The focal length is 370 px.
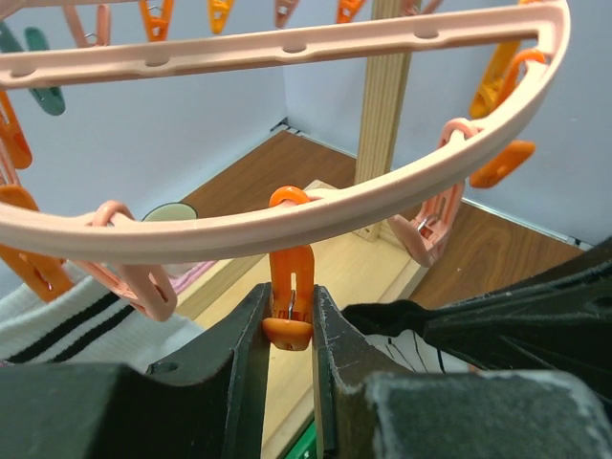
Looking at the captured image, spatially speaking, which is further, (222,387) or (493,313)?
(493,313)

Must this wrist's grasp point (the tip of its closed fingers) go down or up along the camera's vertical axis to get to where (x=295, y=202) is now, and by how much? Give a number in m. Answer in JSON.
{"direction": "up", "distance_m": 0.033}

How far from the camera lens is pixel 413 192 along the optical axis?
11.1cm

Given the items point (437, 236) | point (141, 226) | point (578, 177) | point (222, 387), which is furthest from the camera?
point (578, 177)

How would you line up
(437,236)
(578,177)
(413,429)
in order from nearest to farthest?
(413,429) → (437,236) → (578,177)

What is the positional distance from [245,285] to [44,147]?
35.2cm

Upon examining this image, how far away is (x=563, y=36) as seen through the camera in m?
0.133

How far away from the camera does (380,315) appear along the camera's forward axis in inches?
7.78

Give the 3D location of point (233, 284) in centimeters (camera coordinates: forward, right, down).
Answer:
(56.7, -11.9, 7.9)

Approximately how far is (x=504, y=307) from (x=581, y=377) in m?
0.038

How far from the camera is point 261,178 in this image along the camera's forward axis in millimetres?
754

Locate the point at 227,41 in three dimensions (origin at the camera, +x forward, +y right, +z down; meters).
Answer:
(0.164, -0.038, -0.085)

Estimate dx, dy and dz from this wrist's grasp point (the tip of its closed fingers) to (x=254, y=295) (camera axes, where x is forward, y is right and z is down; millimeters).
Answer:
(-20, -12, -3)

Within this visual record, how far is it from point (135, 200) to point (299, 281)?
647mm

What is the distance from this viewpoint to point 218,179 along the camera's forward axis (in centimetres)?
75.9

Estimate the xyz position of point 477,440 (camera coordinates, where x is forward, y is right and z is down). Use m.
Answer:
(0.029, 0.013, 0.016)

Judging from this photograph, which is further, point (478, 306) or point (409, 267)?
point (409, 267)

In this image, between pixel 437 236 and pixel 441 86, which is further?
pixel 441 86

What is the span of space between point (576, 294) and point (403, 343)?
0.281 feet

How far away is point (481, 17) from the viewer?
0.491 ft

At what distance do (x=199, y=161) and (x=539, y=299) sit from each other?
28.31 inches

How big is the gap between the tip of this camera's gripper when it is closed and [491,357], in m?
0.101

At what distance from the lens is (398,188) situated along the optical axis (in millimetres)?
108

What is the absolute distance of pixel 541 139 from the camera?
580 mm

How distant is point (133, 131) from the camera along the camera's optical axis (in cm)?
63.0

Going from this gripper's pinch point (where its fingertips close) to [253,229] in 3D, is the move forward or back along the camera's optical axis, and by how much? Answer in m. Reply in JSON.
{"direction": "back", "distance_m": 0.049}

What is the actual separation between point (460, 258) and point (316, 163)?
35.0 centimetres
